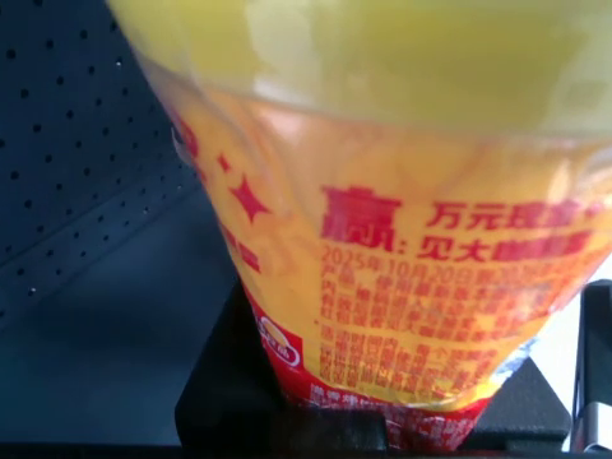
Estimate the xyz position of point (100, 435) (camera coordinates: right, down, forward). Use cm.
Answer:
(-12.2, 12.2, 24.6)

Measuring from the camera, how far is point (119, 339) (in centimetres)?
29.4

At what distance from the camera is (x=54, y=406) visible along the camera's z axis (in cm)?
25.2

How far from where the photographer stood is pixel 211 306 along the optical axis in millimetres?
335

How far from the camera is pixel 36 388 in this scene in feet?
0.843

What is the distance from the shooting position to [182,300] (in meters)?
0.331

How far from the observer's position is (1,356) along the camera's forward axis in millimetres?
267

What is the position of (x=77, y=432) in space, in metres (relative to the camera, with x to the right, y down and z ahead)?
(-0.135, 0.120, 0.244)

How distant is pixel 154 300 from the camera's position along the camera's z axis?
32.5 cm

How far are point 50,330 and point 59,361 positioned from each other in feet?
0.085

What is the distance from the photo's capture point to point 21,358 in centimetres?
26.8

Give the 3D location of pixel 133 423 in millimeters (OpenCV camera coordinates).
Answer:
(-106, 119, 254)

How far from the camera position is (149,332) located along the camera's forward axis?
30.3 centimetres
